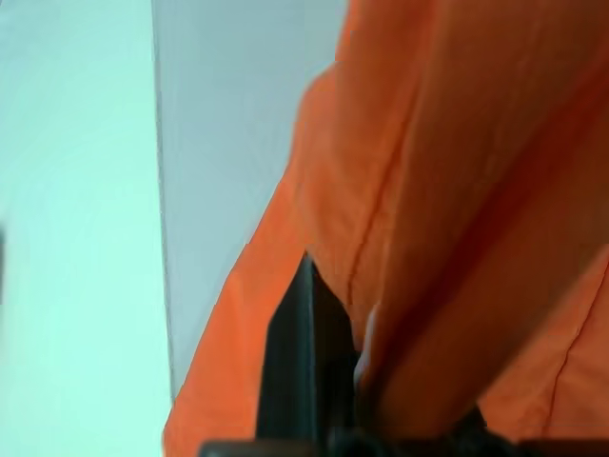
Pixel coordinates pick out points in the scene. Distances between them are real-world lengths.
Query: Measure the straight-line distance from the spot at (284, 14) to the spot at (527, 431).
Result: Roughly 8.9 inches.
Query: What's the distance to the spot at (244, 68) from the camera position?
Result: I'd estimate 8.6 inches.
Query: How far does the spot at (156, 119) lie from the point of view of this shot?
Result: It's about 9.9 inches away.
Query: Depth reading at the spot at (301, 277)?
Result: The depth is 2.9 inches.
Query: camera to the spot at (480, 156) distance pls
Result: About 4.0 inches.
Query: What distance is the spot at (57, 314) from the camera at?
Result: Close to 11.0 inches.
